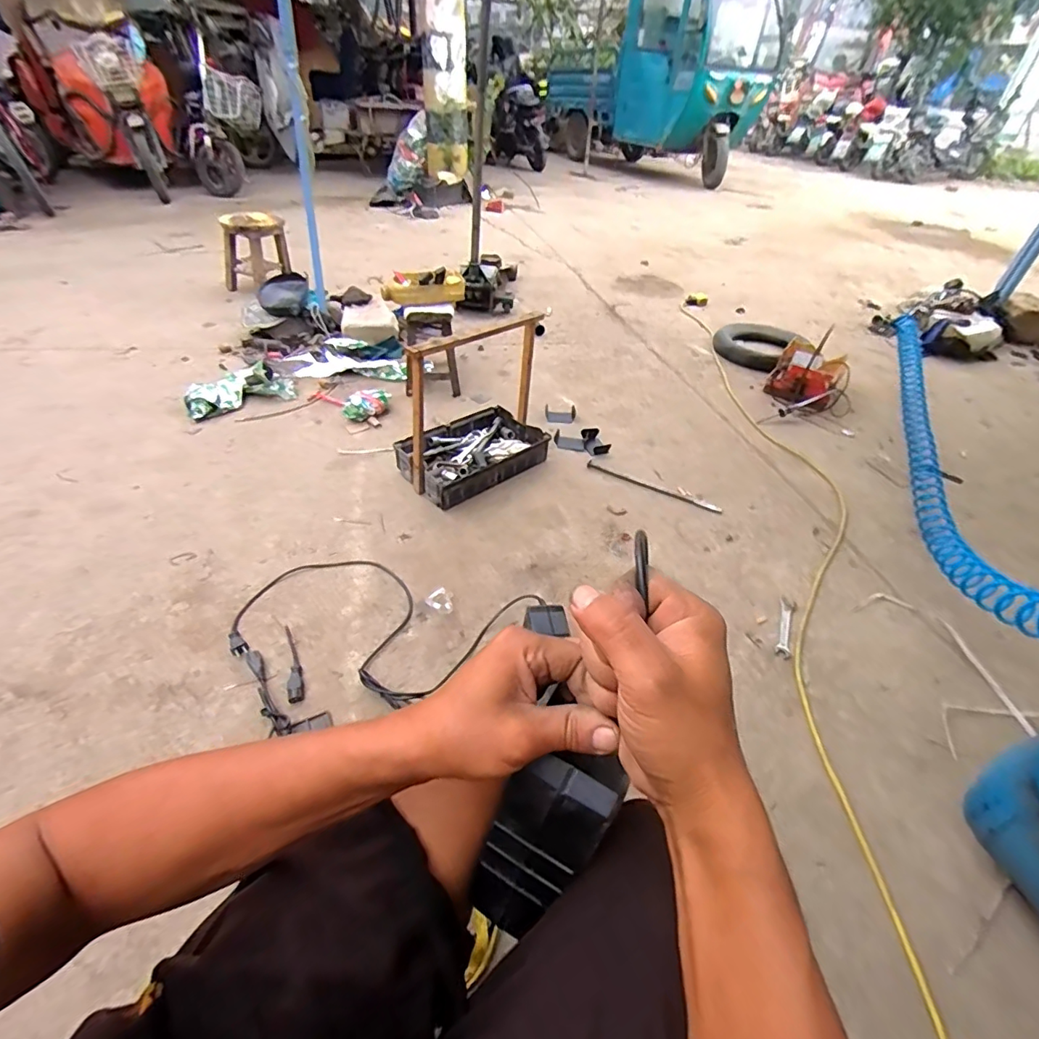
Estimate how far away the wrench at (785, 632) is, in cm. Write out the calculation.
Opposite edges: (787, 600), (782, 657)
Actual span across the view ≈ 11.3 cm
Span in the image = √((787 - 782)² + (657 - 600)²) = 57 px
Focal length ≈ 510 px
Depth = focal length · actual span / span in the image = 510 · 11.3 / 57 = 101.1 cm
